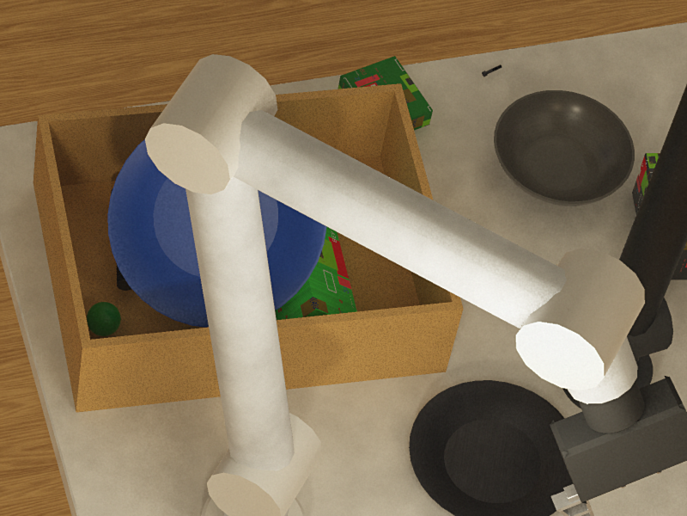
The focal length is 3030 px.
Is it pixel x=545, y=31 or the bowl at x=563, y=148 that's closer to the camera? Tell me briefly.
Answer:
the bowl at x=563, y=148
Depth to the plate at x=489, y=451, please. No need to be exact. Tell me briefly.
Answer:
It's 3.2 meters away.
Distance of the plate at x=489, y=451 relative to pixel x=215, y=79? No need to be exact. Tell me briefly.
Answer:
~0.7 meters
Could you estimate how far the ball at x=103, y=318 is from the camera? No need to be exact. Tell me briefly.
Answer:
The camera is 3.2 meters from the ball at x=103, y=318.
